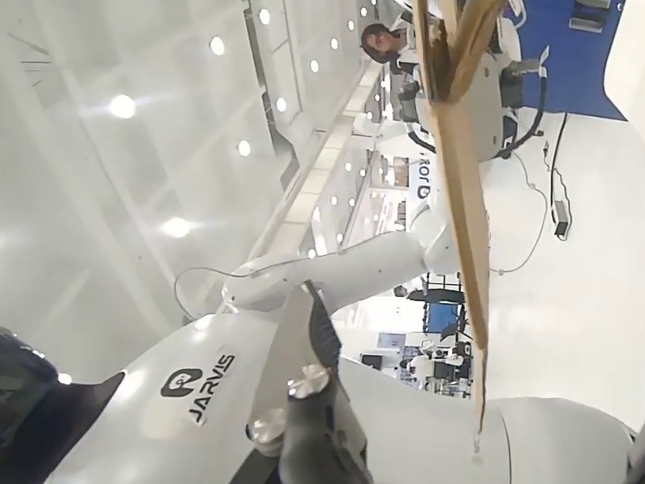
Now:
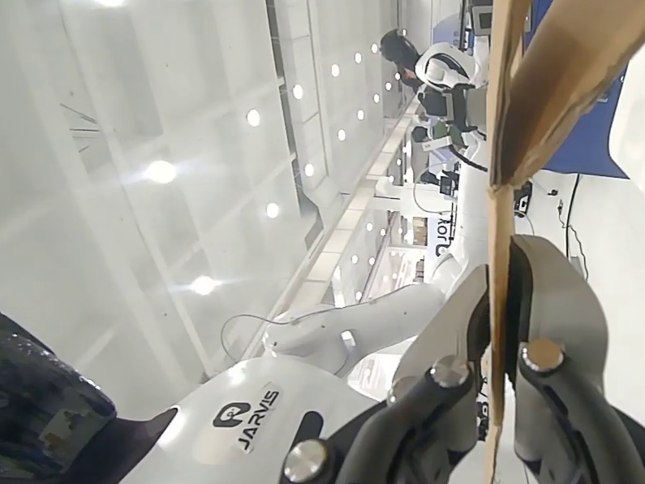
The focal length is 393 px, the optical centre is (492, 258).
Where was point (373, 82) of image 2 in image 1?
[347, 6]
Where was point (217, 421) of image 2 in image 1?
[165, 390]
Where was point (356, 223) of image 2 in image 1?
[334, 163]
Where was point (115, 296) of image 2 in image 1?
[84, 241]
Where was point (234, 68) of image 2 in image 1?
out of view
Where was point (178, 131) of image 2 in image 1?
[137, 61]
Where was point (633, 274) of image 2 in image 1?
[618, 219]
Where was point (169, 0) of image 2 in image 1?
out of view
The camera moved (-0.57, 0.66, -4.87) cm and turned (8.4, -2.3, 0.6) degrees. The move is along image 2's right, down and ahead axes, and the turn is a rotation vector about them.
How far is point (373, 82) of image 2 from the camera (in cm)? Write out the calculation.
Match in image 1: (347, 6)
Lens distortion: too large to triangulate
Depth ≈ 690.7 cm
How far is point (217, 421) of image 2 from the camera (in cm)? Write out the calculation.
Match in image 1: (165, 390)
Lens distortion: too large to triangulate
Depth ≈ 37.8 cm
